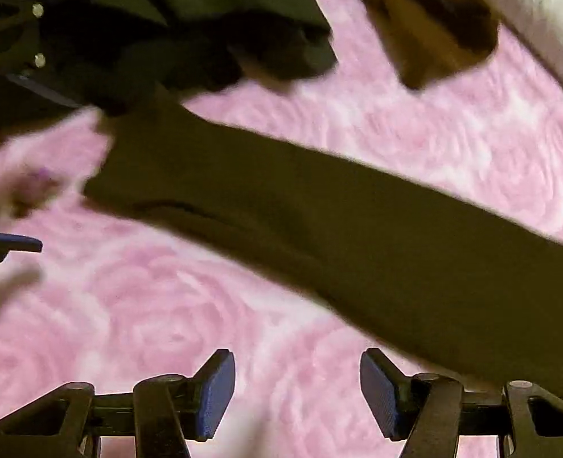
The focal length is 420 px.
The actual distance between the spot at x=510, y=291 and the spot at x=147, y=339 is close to two hundred seventy-four millimetres.
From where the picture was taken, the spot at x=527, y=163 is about three hundred ninety millimetres away.
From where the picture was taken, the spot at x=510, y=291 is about two hundred ninety-five millimetres away.
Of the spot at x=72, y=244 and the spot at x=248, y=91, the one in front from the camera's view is the spot at x=72, y=244.
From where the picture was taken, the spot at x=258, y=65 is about three hundred eighty-six millimetres away.
